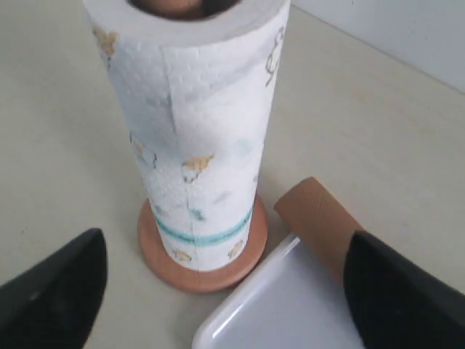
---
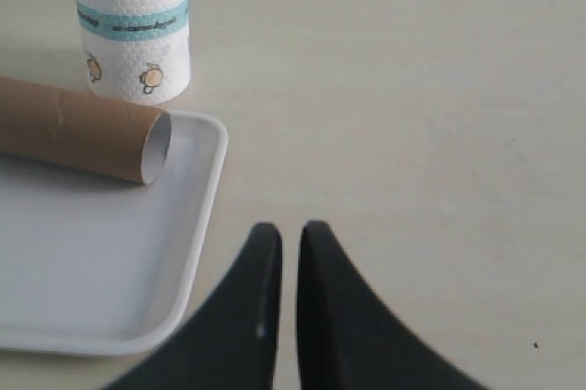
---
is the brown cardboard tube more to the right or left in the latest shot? left
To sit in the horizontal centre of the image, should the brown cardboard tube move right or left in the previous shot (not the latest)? left
